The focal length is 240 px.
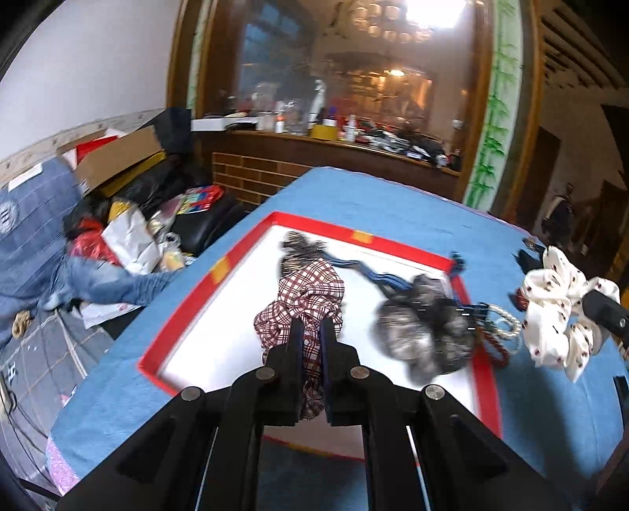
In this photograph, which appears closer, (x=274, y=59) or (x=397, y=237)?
(x=397, y=237)

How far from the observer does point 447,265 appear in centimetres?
30.0

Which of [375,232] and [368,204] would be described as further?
[368,204]

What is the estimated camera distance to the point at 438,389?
2.54 inches

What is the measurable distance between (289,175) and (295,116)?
249mm

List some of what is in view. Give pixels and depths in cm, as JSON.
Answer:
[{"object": "red-rimmed tray", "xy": [397, 246], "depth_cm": 31.1}, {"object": "blue tablecloth", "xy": [393, 204], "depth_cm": 52.2}, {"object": "blurred grey-black scrunchie", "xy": [425, 326], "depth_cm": 18.4}, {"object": "red plaid scrunchie", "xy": [307, 291], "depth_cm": 13.3}]

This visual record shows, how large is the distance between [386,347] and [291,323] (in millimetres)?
121

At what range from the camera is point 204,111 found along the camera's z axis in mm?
944

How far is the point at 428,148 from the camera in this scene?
766mm

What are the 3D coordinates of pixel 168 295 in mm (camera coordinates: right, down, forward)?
(-152, 34, 220)

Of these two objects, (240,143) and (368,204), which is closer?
(368,204)

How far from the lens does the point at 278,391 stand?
0.239 feet

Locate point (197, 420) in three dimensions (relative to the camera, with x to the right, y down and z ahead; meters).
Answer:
(-0.034, 0.047, 0.055)

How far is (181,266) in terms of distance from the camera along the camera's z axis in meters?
0.750

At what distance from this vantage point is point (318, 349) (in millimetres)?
110

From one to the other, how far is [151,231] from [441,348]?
3.075 ft

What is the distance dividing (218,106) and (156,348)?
1.290 m

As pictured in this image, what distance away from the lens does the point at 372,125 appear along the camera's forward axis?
2.916 feet
